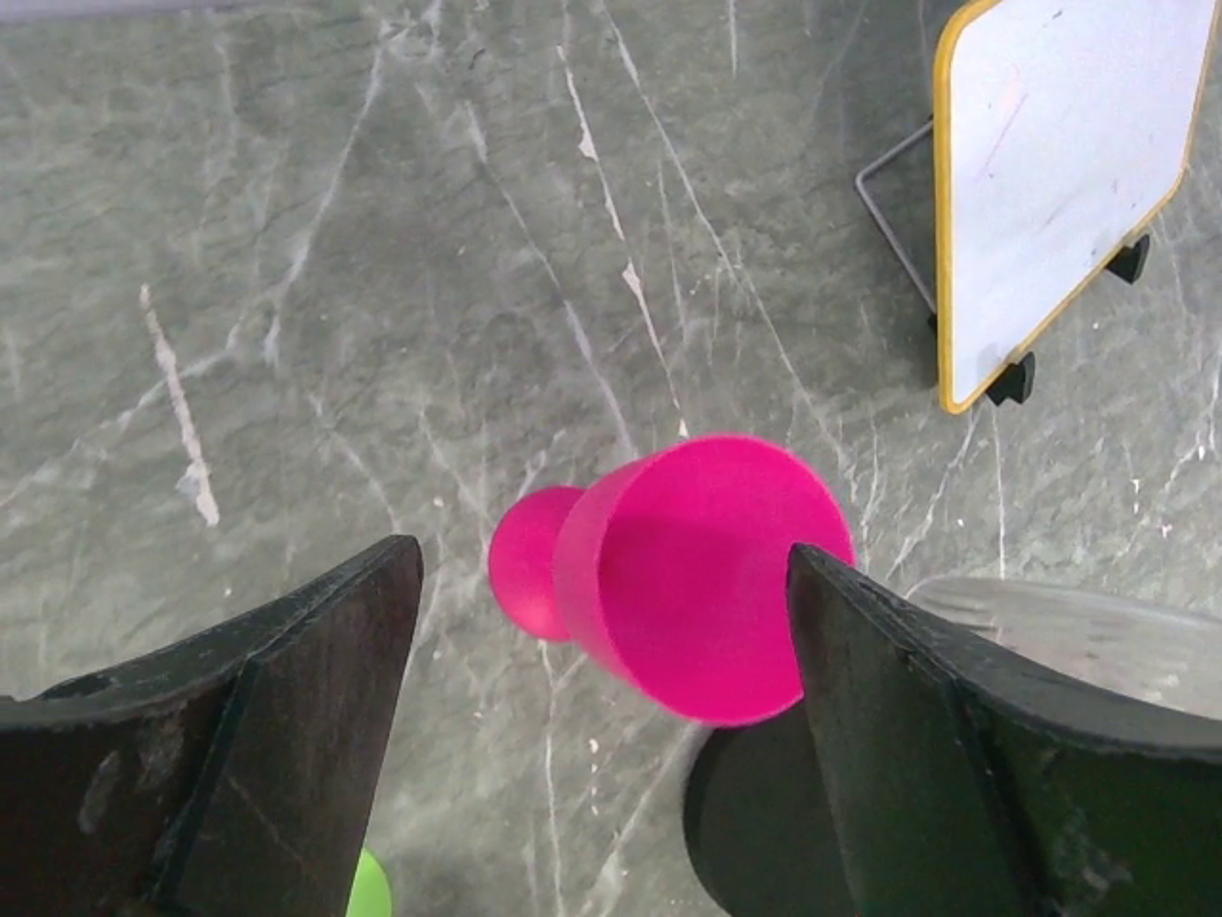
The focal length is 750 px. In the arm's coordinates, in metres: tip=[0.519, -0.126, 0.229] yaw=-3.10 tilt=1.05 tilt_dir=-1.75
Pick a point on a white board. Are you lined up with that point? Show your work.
White board: at (1066, 100)
Going straight down, the gripper lands at: (454, 562)
Error right in the picture ≈ 0.285 m
Error up in the picture ≈ 0.233 m
Picture right, in the arm's axes = (cos(yaw), sin(yaw)) = (cos(-3.10), sin(-3.10)) = (-0.999, -0.042)
Picture up, in the arm's axes = (-sin(yaw), cos(yaw)) = (0.042, -0.999)
Move = error right × picture right + error up × picture up = 0.285 × (-0.999, -0.042) + 0.233 × (0.042, -0.999) = (-0.275, -0.245) m
Goal = tip + move = (0.519, -0.126) + (-0.275, -0.245) = (0.244, -0.371) m
Distance to move = √((-0.275)² + (-0.245)²) = 0.368 m
Lined up (within 0.02 m)? 0.368 ≥ 0.02, so no
